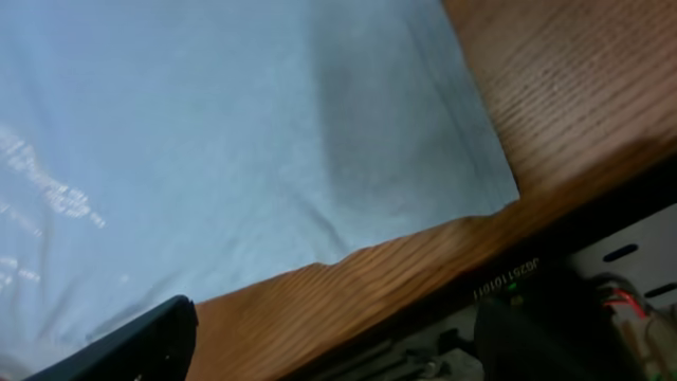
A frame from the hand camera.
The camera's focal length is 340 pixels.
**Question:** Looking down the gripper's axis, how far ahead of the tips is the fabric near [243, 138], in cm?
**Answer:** 11.8 cm.

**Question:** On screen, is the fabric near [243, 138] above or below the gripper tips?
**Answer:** In the photo, the fabric near [243, 138] is above the gripper tips.

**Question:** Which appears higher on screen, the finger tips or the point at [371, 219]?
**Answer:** In the photo, the point at [371, 219] appears higher than the finger tips.

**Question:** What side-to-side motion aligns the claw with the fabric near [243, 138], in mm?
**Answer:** For the fabric near [243, 138]: 53 mm left.

